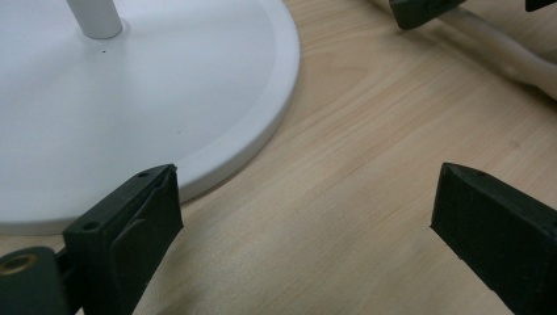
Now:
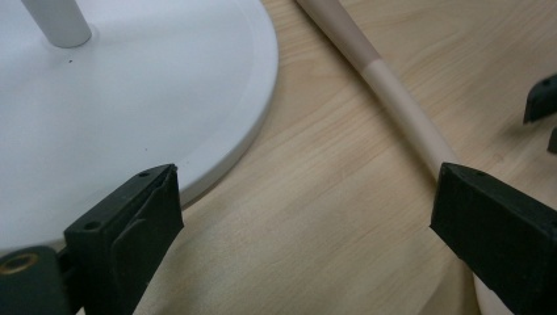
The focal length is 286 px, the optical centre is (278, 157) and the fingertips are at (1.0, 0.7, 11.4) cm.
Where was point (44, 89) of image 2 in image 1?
[79, 78]
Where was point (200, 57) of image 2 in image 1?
[226, 50]
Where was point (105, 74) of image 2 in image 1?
[137, 64]
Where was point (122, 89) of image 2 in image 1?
[154, 79]
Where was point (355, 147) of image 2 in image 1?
[376, 133]
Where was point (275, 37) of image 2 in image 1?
[296, 34]
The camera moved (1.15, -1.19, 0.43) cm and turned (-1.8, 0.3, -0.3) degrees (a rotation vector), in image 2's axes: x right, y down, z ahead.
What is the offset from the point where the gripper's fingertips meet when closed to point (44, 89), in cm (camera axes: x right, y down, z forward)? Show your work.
Match in image 1: (79, 78)
Lens distortion: small
Without the rotation = (79, 78) rotated by (1.8, -0.3, 0.3) degrees = (75, 67)
Shift in x = 75 − 44 = 31 px
Pixels from centre = 75 − 278 = -203 px
Depth = (focal length × move right − pixels from centre × move ahead) / shift = (286 × 1.15 − (-203) × 0.43) / 31 = (328.9 − (-87.29)) / 31 = 416.19 / 31 = 13.4 cm
Right of the camera = (x − centre x) × depth / focal length = (44 − 278) × 13.4 / 286 = -11.0 cm
Down from the camera = (y − centre y) × depth / focal length = (89 − 157) × 13.4 / 286 = -3.2 cm
Offset = (right, down, depth) − fingertips = (-11.0, -3.2, 13.4) − (1.0, 0.7, 11.4) = (-12.0, -3.9, 2.0) cm
Between the fingers? no
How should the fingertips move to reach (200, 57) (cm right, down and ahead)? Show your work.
Match in image 1: (226, 50)
Lens distortion: small
Without the rotation = (226, 50) rotated by (1.8, -0.3, 0.3) degrees = (224, 39)
Shift in x = 224 − 200 = 24 px
Pixels from centre = 224 − 278 = -54 px
Depth = (focal length × move right − pixels from centre × move ahead) / shift = (286 × 1.15 − (-54) × 0.43) / 24 = (328.9 − (-23.22)) / 24 = 352.12 / 24 = 14.7 cm
Right of the camera = (x − centre x) × depth / focal length = (200 − 278) × 14.7 / 286 = -4.0 cm
Down from the camera = (y − centre y) × depth / focal length = (57 − 157) × 14.7 / 286 = -5.1 cm
Offset = (right, down, depth) − fingertips = (-4.0, -5.1, 14.7) − (1.0, 0.7, 11.4) = (-5.0, -5.8, 3.3) cm
Between the fingers? no
